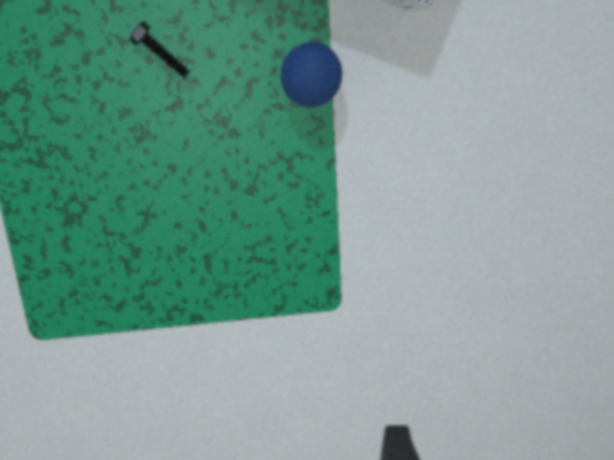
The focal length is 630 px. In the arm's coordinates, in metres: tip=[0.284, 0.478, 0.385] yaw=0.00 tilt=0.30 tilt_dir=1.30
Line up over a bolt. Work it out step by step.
Bolt: pixel (157, 48)
Going straight down, the gripper lands at: (200, 185)
Offset right in the image ≈ -0.021 m
Offset up in the image ≈ 0.083 m
Image right, in the arm's axes = (cos(yaw), sin(yaw)) = (cos(0.00), sin(0.00)) = (1.000, 0.000)
Image up, in the arm's axes = (-sin(yaw), cos(yaw)) = (0.000, 1.000)
Move = offset right × image right + offset up × image up = -0.021 × (1.000, 0.000) + 0.083 × (0.000, 1.000) = (-0.021, 0.083) m
Goal = tip + move = (0.284, 0.478) + (-0.021, 0.083) = (0.263, 0.561) m
Length of the move = √((-0.021)² + 0.083²) = 0.086 m
Lined up already (within 0.02 m)? 0.086 ≥ 0.02, so no
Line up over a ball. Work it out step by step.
Ball: pixel (311, 74)
Going straight down, the gripper lands at: (200, 185)
Offset right in the image ≈ 0.066 m
Offset up in the image ≈ 0.068 m
Image right, in the arm's axes = (cos(yaw), sin(yaw)) = (cos(0.00), sin(0.00)) = (1.000, 0.000)
Image up, in the arm's axes = (-sin(yaw), cos(yaw)) = (0.000, 1.000)
Move = offset right × image right + offset up × image up = 0.066 × (1.000, 0.000) + 0.068 × (0.000, 1.000) = (0.066, 0.068) m
Goal = tip + move = (0.284, 0.478) + (0.066, 0.068) = (0.350, 0.546) m
Length of the move = √(0.066² + 0.068²) = 0.095 m
Lined up already (within 0.02 m)? 0.095 ≥ 0.02, so no
